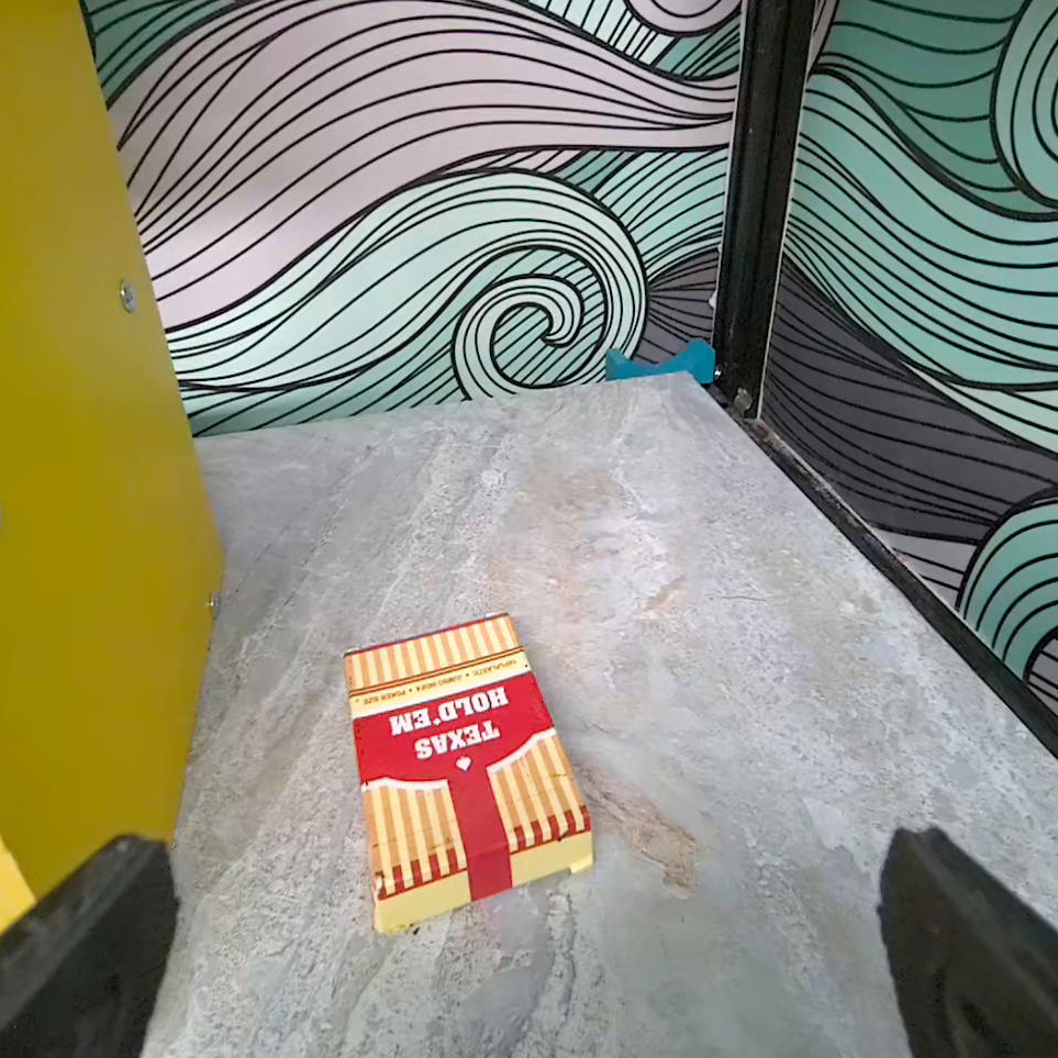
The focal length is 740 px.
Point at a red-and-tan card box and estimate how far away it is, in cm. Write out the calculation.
Location: (475, 811)
Endpoints: (422, 635), (488, 895)
Size in pixels = sqrt((488 - 422)**2 + (895 - 635)**2) = 268 px
Actual size ~ 8.7 cm
Depth = focal length * actual size / size in pixels = 740 * 8.7 / 268 = 24.0 cm
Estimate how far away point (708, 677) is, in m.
0.29
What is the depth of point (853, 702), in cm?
27.8
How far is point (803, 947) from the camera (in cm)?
20.9
